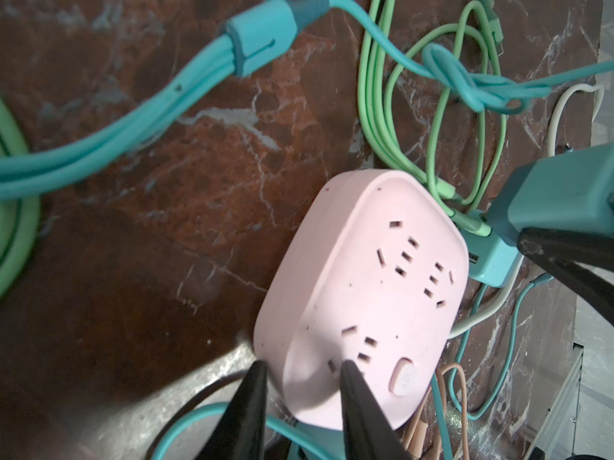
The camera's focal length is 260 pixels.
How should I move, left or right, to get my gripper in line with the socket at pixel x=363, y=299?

Right.

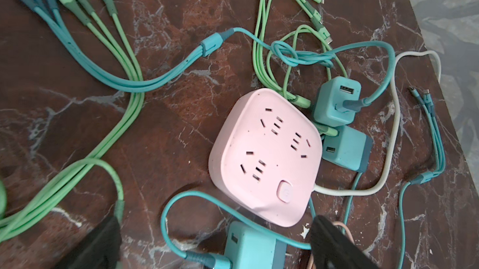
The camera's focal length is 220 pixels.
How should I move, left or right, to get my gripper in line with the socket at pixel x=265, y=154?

Right.

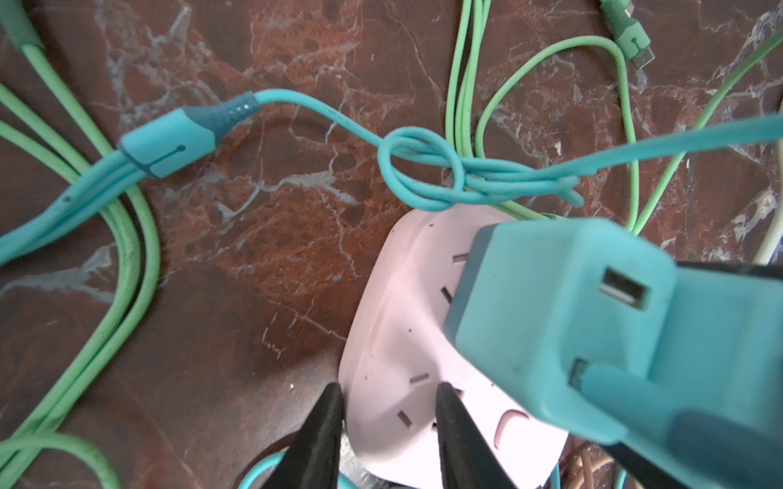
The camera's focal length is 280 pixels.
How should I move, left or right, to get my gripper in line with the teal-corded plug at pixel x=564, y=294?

Right.

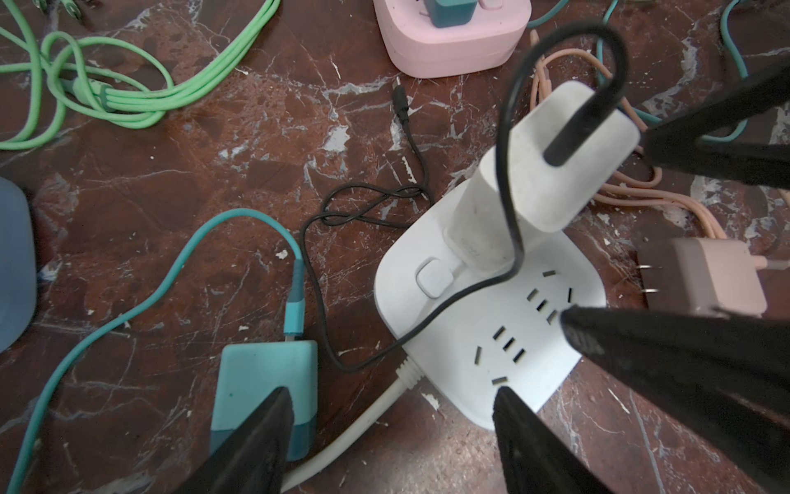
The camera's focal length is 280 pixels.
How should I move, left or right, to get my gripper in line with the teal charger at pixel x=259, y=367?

Left.

